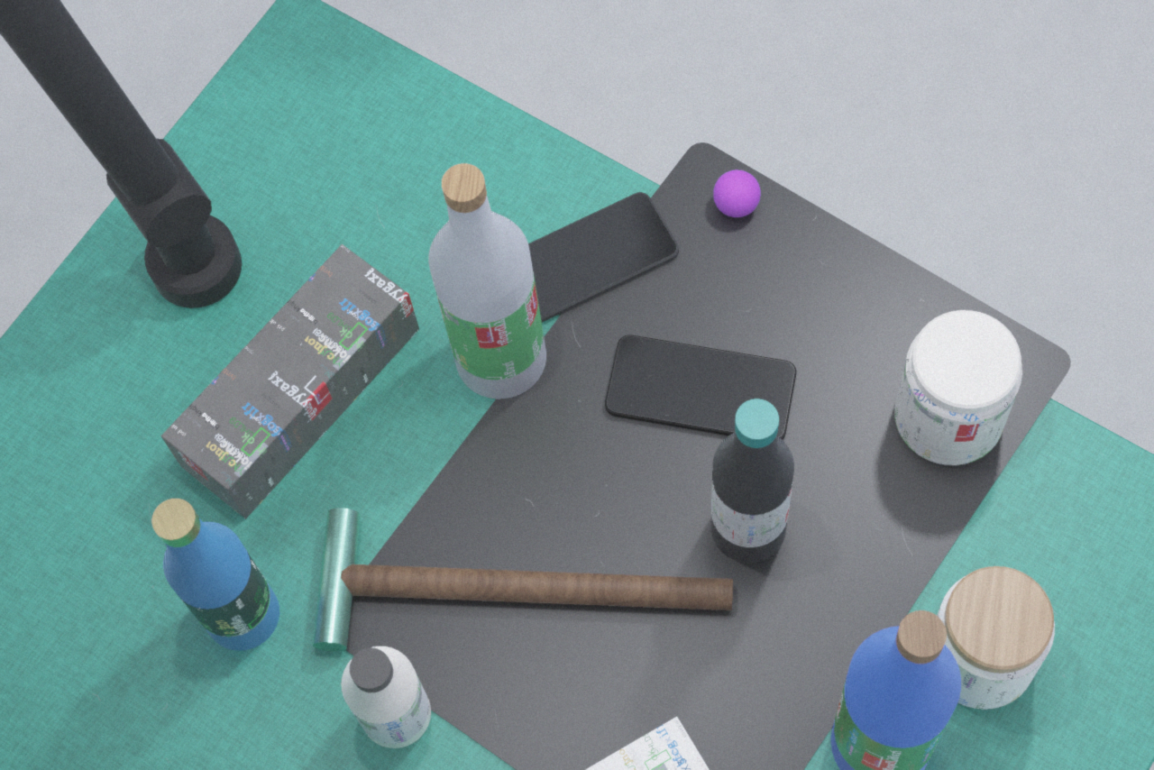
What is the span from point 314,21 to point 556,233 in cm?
31.6

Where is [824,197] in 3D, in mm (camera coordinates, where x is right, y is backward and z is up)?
(314, -2550, 238)

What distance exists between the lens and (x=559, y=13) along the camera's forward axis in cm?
267.9

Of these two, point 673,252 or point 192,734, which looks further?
point 673,252

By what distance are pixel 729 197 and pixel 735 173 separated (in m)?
0.022

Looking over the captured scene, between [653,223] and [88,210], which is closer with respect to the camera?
[653,223]

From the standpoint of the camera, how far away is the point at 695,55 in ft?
8.669

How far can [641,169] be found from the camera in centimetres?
258.0

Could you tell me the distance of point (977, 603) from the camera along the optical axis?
1455 mm

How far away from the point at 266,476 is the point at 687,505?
339mm

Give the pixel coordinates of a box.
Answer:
(292, 380)

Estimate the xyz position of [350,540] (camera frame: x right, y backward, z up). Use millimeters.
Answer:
(-180, -1591, -123)

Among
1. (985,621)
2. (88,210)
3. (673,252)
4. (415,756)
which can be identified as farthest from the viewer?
(88,210)

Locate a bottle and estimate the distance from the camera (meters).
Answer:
[215,577], 1.447 meters

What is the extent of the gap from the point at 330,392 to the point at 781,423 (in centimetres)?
36.5

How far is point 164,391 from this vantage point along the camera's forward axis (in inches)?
66.05

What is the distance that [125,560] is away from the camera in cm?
162.1

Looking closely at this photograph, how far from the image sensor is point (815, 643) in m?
1.562

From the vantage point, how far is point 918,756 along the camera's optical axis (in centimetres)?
141.3
